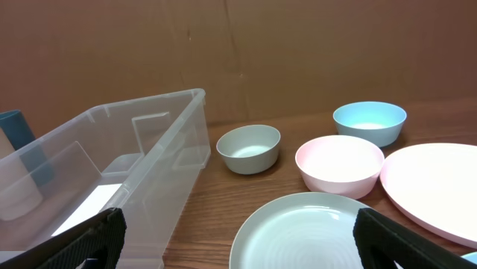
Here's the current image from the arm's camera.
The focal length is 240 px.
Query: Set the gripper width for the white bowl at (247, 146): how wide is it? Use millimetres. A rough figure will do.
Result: 117
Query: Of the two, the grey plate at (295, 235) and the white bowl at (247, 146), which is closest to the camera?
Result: grey plate
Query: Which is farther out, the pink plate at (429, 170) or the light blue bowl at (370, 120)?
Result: light blue bowl
